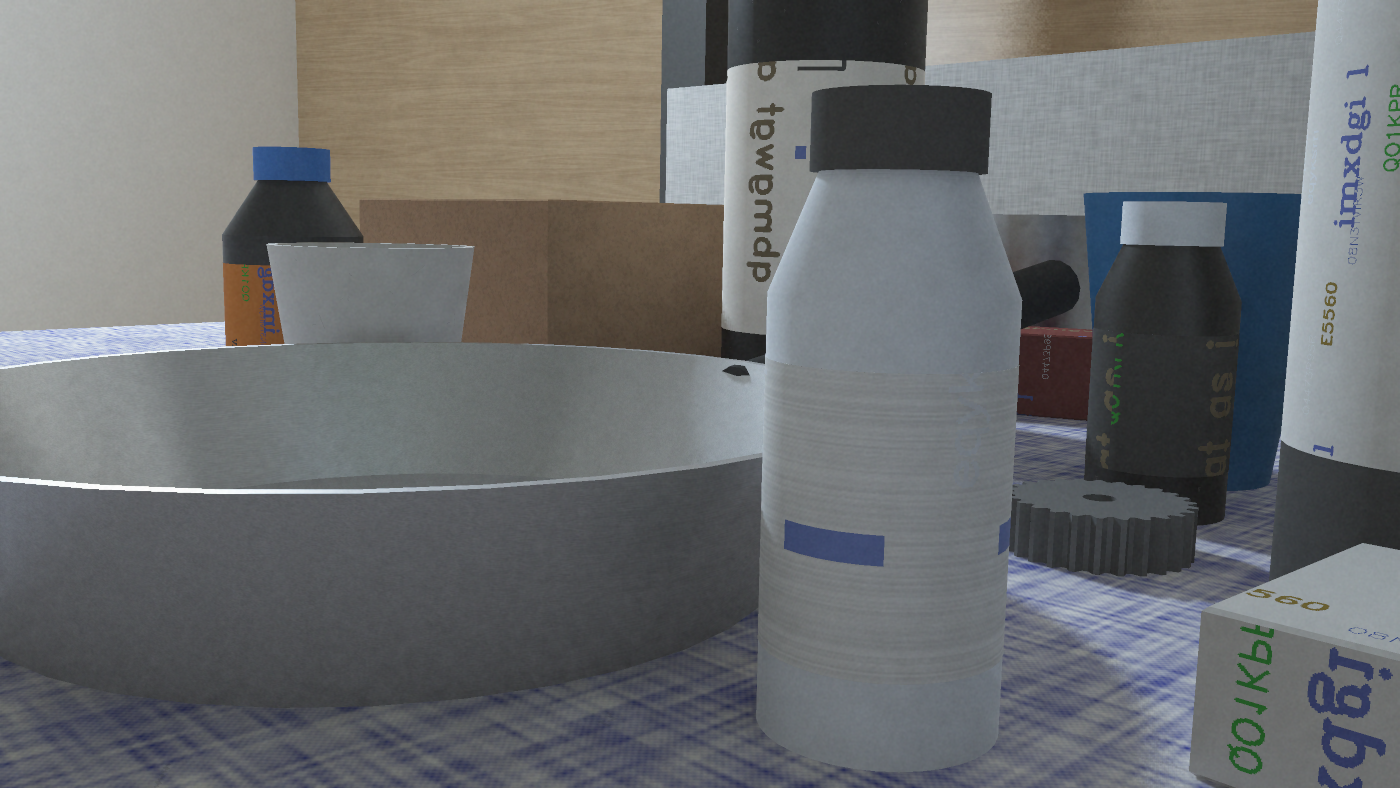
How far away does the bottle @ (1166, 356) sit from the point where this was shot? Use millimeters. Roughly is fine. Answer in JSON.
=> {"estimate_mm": 368}
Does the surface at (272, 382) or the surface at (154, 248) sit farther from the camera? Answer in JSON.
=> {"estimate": "surface at (154, 248)"}
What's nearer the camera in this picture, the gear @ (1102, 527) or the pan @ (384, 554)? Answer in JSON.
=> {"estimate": "pan"}
